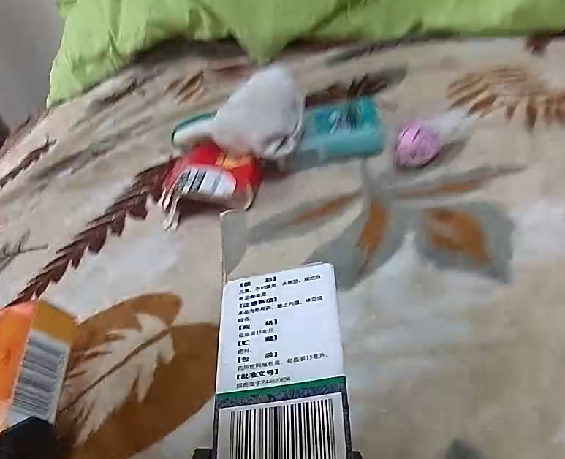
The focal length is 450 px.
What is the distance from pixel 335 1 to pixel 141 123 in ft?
0.894

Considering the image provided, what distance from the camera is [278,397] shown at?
0.103 meters

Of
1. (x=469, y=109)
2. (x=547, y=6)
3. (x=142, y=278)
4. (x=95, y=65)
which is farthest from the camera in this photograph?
(x=95, y=65)

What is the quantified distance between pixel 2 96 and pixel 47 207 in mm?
897

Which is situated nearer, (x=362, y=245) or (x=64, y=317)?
(x=64, y=317)

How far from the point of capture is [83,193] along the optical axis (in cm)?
39.0

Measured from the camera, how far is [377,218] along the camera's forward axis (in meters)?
0.250

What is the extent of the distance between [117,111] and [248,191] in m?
0.359

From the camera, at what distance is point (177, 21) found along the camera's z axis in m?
0.536

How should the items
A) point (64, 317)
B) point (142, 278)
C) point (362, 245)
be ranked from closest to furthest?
point (64, 317) < point (362, 245) < point (142, 278)

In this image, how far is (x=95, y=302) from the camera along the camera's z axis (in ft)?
0.843

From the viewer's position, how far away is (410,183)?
26.8 centimetres

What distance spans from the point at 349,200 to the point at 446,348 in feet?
0.403

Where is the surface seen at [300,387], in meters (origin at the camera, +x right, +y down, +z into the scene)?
(0.004, 0.038, 0.104)

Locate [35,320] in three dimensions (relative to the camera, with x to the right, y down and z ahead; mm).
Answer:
(-104, 33, 165)

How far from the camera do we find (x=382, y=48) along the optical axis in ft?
1.600

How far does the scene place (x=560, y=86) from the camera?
33.5 centimetres

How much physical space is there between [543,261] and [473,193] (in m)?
0.067

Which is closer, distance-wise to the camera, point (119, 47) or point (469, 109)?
point (469, 109)

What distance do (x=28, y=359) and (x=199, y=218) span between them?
0.527 ft

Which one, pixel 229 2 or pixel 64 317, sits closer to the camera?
pixel 64 317

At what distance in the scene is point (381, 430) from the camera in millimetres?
146

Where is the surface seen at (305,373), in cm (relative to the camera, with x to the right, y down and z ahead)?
(0.6, 3.5, 10.6)
